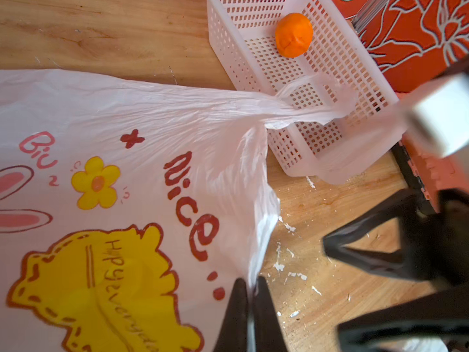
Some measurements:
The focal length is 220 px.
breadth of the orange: 2.8 inches
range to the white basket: 10.4 inches
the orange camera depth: 16.3 inches
